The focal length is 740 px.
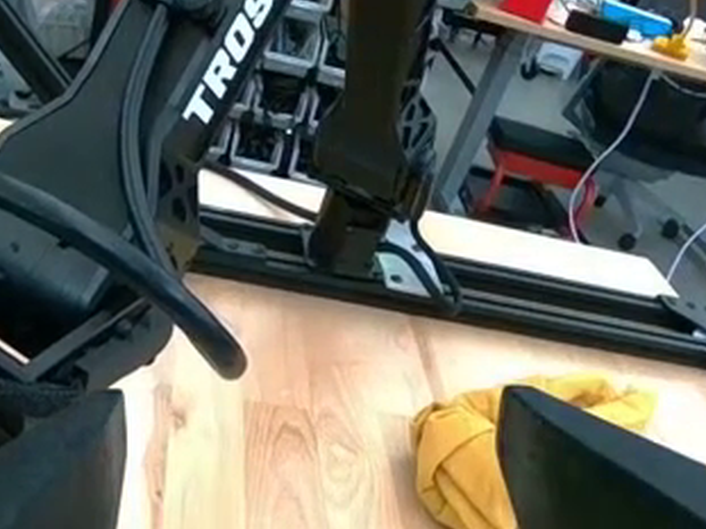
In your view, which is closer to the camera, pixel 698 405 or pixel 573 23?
pixel 698 405

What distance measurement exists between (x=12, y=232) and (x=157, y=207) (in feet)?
0.147

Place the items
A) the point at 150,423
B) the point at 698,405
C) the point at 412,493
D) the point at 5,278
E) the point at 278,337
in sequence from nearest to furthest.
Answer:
the point at 5,278 < the point at 150,423 < the point at 412,493 < the point at 278,337 < the point at 698,405

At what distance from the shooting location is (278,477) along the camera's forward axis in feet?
1.389

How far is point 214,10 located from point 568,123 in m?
2.990

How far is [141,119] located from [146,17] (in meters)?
0.034

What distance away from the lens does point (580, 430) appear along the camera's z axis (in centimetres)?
9.2

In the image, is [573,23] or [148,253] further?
[573,23]

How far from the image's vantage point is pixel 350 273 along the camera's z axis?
59.3cm

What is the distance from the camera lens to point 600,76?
281.7 centimetres

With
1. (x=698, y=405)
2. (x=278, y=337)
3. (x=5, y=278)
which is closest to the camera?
(x=5, y=278)

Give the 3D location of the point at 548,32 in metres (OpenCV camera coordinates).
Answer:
(0.523, -0.634, 2.151)

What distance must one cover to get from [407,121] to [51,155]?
0.331 metres

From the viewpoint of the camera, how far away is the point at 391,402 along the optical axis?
1.680 ft

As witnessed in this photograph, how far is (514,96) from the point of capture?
3.500 m

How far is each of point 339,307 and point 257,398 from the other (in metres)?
0.136

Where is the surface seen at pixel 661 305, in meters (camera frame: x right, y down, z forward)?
(0.279, 0.039, 0.727)

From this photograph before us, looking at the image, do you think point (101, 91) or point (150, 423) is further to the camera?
point (150, 423)

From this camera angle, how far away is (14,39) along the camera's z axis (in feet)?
1.428

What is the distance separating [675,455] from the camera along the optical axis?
3.39 inches

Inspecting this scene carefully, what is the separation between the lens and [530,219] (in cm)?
272.1

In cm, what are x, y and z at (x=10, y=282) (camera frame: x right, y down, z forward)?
(-9.4, 0.5, 19.0)

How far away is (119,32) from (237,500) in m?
0.268
